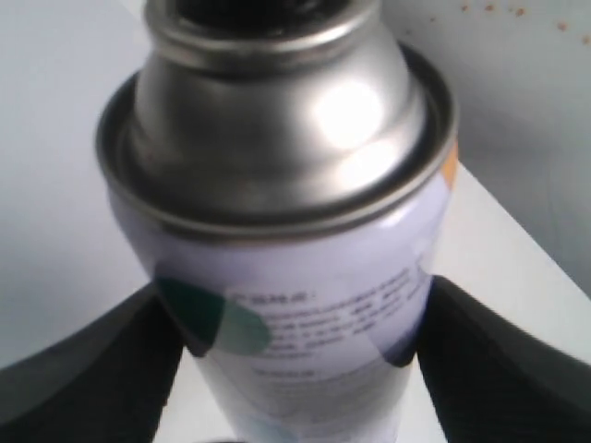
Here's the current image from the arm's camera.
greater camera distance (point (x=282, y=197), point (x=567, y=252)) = Point (x=567, y=252)
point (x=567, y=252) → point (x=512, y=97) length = 0.184 meters
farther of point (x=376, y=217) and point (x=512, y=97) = Point (x=512, y=97)
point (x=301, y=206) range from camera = 0.062 meters
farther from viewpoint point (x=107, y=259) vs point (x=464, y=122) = Point (x=464, y=122)
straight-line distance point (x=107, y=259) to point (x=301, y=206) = 0.243 meters
